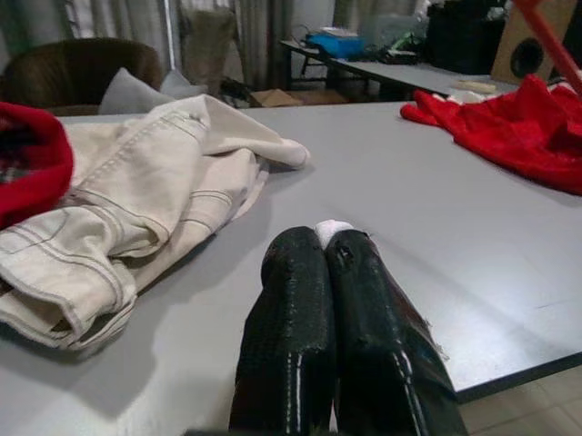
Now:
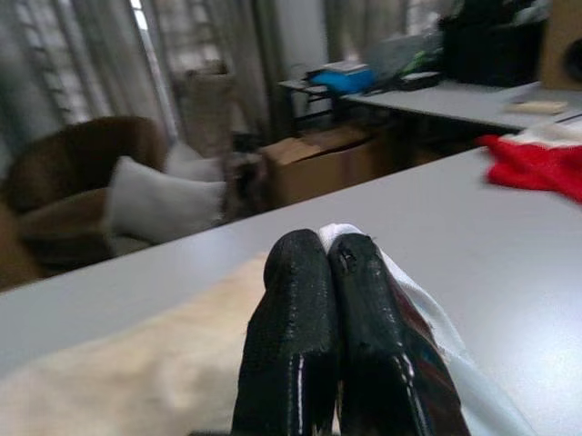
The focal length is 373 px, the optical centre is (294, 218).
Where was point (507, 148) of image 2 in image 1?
[430, 101]
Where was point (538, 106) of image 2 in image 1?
[476, 86]
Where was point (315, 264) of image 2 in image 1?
on the gripper
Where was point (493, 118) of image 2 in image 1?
[439, 89]
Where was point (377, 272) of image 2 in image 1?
on the gripper
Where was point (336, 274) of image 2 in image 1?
on the gripper
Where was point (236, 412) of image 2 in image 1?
on the gripper
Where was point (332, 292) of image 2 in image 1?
on the gripper
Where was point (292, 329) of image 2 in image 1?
on the gripper
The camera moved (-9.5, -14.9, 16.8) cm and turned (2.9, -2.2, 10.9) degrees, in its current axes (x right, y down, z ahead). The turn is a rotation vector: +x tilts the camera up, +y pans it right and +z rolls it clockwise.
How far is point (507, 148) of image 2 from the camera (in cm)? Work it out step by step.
Match in image 1: (430, 101)
Lens distortion: small
Corrected for the turn = (430, 101) rotated by (-2.9, 2.2, -10.9) degrees = (421, 95)
Shift in x = 421 − 507 = -86 px
Pixels from centre = 421 − 294 = 127 px
Depth = (focal length × move right − pixels from centre × move ahead) ÷ shift = (373 × (-9.5) − 127 × 16.8) ÷ (-86) = (-3543.5 − 2133.6) ÷ (-86) = -5677.1 ÷ (-86) = 66.0 cm
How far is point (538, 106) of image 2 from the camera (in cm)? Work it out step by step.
Match in image 1: (476, 86)
Lens distortion: small
Corrected for the turn = (476, 86) rotated by (-2.9, 2.2, -10.9) degrees = (464, 71)
Shift in x = 464 − 538 = -74 px
Pixels from centre = 464 − 294 = 170 px
Depth = (focal length × move right − pixels from centre × move ahead) ÷ shift = (373 × (-9.5) − 170 × 16.8) ÷ (-74) = (-3543.5 − 2856) ÷ (-74) = -6399.5 ÷ (-74) = 86.5 cm
